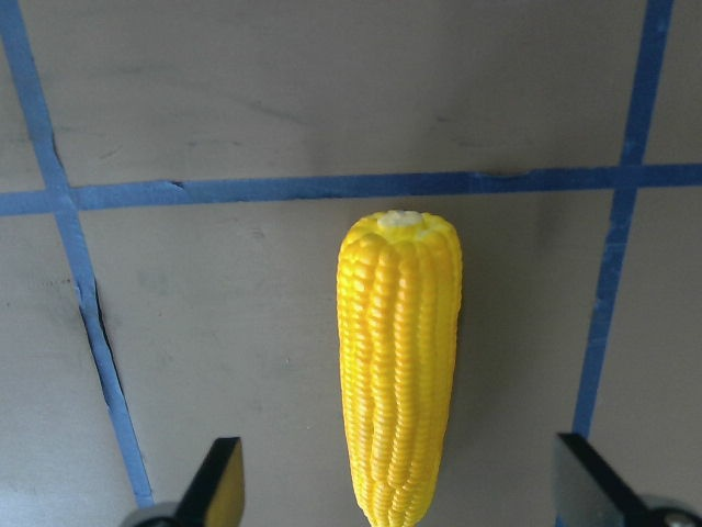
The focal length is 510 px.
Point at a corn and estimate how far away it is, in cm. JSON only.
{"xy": [398, 273], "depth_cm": 18.0}
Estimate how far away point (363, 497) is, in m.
0.235
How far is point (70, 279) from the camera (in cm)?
22.9
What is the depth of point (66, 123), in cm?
20.1
